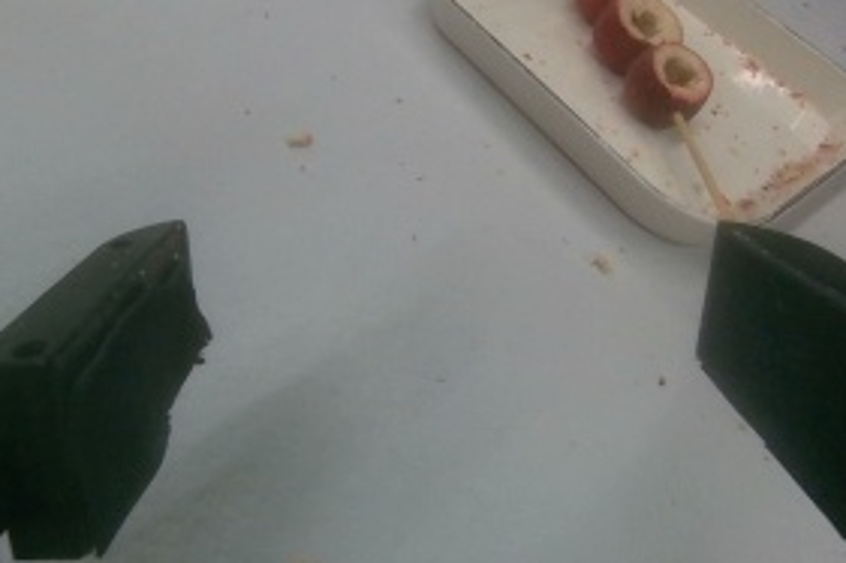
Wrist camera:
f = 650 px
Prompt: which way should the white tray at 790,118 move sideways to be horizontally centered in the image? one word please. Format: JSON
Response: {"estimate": "left"}

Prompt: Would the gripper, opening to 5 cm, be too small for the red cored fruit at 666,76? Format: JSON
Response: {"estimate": false}

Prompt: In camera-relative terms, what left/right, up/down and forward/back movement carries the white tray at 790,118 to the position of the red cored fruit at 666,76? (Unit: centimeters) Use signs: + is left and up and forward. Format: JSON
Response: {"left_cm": 6.4, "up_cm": 1.0, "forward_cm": -3.0}

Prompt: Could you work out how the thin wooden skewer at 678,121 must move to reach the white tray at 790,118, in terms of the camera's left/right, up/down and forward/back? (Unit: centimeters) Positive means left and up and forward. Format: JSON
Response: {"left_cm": -6.6, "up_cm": 0.8, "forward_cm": 4.4}

